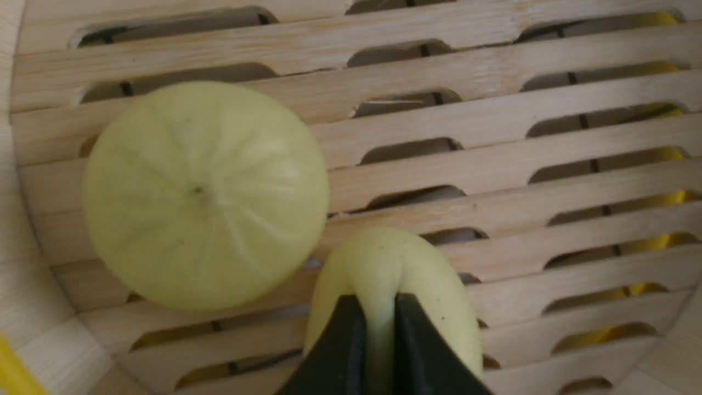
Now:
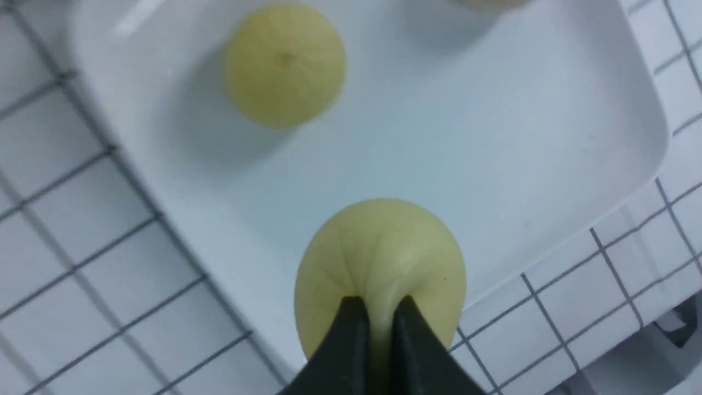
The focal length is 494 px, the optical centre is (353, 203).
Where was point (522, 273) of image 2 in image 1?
out of view
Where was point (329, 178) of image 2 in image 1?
out of view
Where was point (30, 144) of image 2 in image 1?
out of view
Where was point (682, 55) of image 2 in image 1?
out of view
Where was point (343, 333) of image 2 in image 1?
on the gripper
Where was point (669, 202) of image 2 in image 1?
out of view
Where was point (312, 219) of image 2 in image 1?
out of view
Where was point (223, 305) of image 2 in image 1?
out of view
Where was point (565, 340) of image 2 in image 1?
out of view
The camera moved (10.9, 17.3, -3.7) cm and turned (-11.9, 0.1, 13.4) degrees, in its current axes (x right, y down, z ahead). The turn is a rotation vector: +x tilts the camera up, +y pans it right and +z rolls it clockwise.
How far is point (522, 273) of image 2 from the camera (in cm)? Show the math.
Same point in image 1: out of view, so can't triangulate
Estimated depth ~ 28.4 cm
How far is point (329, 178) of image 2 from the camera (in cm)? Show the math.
Same point in image 1: out of view, so can't triangulate
Estimated depth ~ 25.8 cm
